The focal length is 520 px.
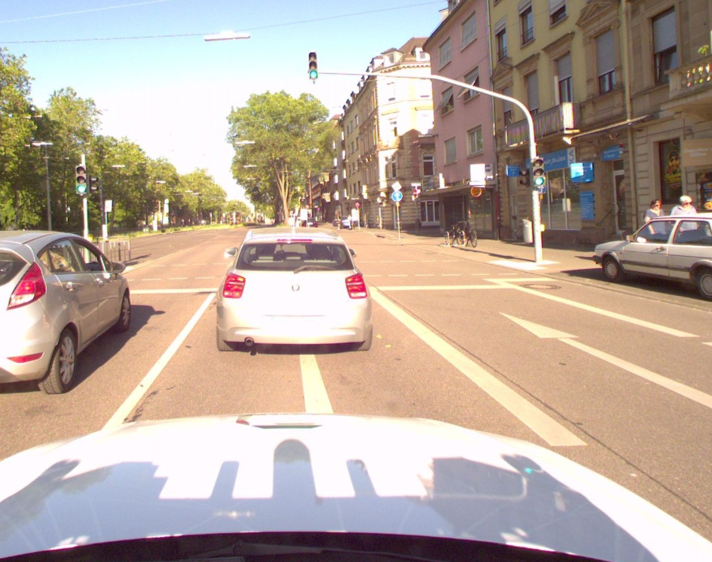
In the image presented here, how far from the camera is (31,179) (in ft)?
164

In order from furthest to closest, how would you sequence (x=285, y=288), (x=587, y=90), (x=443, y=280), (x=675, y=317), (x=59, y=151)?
1. (x=59, y=151)
2. (x=587, y=90)
3. (x=443, y=280)
4. (x=675, y=317)
5. (x=285, y=288)

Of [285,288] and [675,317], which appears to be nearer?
[285,288]

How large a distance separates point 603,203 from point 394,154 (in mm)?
31490

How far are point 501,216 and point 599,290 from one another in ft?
53.5

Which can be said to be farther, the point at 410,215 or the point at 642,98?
the point at 410,215

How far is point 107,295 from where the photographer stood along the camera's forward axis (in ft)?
18.4

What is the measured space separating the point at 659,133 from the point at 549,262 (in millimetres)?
4935

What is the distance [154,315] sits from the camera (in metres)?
7.96

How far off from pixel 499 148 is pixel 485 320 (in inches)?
791

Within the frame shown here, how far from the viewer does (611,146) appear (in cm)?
1885

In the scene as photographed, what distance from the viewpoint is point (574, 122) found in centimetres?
1963

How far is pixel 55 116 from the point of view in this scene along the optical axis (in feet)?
174

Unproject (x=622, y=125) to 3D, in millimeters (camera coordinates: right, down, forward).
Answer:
(8400, -5046, 17813)

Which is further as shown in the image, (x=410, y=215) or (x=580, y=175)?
(x=410, y=215)

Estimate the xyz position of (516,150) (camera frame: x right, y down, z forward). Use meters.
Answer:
(6.95, -5.80, 23.91)

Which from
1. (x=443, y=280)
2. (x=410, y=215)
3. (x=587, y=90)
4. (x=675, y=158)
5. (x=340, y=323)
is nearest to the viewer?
(x=340, y=323)

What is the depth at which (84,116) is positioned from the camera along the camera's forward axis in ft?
184

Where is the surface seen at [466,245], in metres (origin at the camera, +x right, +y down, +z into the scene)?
(4.69, -1.64, 23.97)

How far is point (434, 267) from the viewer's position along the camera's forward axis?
15490 millimetres

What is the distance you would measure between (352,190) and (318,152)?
34.7 feet

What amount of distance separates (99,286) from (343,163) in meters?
74.6

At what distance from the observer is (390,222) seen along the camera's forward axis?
51.6 metres
